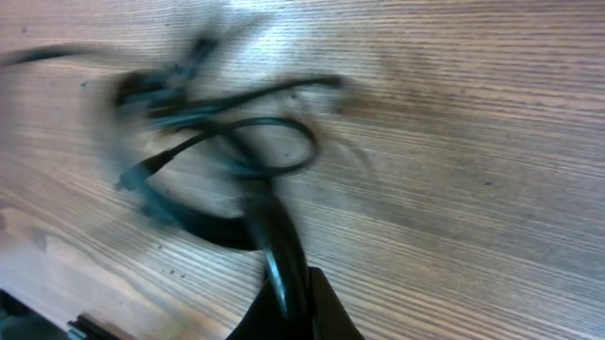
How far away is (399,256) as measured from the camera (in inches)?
8.45

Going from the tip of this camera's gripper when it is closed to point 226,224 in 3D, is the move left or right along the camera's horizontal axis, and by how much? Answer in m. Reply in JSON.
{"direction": "left", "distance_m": 0.067}

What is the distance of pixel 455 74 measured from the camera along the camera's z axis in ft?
0.576

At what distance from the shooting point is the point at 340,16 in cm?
19.7

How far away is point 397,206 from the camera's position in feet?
0.680

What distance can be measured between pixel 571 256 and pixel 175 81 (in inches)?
12.14

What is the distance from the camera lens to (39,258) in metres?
0.480

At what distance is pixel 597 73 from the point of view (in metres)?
0.149

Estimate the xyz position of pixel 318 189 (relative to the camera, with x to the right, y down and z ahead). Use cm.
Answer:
(1.4, 1.5, 23.2)

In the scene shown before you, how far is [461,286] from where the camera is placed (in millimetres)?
200

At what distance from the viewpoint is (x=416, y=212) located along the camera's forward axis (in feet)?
0.665

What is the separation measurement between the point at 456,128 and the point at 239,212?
0.596 feet

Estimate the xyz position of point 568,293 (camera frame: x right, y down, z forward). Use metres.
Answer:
(0.155, 0.071, 0.175)

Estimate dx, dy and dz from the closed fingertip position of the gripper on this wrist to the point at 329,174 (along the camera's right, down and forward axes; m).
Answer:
(0.022, -0.031, 0.130)

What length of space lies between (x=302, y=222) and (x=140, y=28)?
0.746ft

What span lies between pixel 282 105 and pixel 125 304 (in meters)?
0.351

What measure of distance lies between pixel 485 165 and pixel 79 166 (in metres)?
0.423

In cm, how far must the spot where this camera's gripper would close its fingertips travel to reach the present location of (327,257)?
15.2

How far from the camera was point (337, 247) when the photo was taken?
0.235 metres

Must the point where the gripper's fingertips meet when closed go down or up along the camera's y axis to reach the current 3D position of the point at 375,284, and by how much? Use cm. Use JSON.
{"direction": "down", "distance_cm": 5.1}

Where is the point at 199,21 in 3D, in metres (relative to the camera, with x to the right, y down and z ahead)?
(-0.080, -0.120, 0.246)

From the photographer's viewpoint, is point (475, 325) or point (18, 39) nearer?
point (475, 325)

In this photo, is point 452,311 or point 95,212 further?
point 95,212

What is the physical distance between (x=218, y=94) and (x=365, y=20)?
0.129 m

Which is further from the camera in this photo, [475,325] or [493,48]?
[475,325]

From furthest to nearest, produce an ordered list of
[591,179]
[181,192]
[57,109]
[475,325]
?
[57,109] > [181,192] > [475,325] > [591,179]

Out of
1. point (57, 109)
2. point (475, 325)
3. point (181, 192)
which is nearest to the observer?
point (475, 325)
